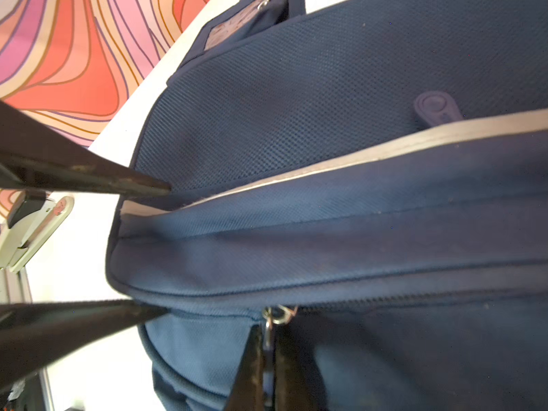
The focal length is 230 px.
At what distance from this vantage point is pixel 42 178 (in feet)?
0.246

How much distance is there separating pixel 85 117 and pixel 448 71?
0.589 metres

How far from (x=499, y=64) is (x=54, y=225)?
55.4 cm

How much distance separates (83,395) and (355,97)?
1.340 ft

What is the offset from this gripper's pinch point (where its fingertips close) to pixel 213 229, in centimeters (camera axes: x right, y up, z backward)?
(-2.5, 4.0, -0.7)

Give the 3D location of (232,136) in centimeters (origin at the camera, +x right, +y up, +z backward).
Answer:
(-2.2, 3.4, -11.9)

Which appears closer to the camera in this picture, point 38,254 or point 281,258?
point 281,258

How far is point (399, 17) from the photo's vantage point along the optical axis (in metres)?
0.108

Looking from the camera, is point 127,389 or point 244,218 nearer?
point 244,218

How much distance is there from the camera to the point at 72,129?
0.453m

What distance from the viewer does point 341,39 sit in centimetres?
11.5

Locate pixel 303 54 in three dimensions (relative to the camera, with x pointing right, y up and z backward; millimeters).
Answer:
(15, 75, -122)

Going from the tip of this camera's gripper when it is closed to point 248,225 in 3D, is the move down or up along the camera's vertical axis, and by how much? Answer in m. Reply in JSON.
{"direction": "up", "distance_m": 0.042}

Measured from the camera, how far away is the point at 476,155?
2.55 inches

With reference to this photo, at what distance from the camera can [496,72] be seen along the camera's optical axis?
0.272 feet

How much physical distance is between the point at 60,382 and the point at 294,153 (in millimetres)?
416

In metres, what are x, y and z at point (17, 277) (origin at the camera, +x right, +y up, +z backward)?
(-0.439, -0.115, -0.388)

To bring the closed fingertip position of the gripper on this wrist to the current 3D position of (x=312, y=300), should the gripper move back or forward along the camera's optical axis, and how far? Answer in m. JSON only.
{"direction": "back", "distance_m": 0.017}

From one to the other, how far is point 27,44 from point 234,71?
459 mm

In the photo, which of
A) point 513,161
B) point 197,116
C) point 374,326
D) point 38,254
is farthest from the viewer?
point 38,254

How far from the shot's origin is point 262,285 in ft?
0.270

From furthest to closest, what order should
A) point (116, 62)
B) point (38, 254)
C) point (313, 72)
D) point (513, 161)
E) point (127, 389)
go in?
point (116, 62) > point (38, 254) > point (127, 389) > point (313, 72) > point (513, 161)

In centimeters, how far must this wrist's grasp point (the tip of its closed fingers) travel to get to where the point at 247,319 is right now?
1.1

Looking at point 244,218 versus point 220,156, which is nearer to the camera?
point 244,218

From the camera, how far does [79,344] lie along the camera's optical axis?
8.0 cm

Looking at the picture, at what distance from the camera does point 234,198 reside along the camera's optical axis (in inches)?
3.73

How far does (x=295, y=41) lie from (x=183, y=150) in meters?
0.085
